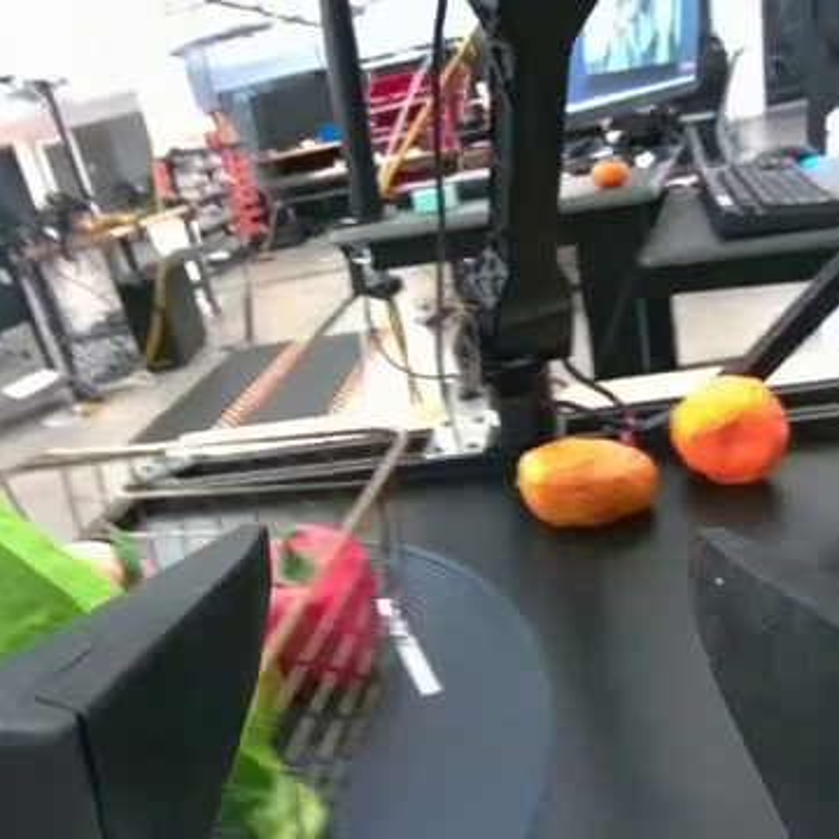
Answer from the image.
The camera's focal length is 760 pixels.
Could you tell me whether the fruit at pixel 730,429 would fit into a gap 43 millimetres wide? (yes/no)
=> No
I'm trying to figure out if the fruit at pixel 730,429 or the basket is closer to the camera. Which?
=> The fruit
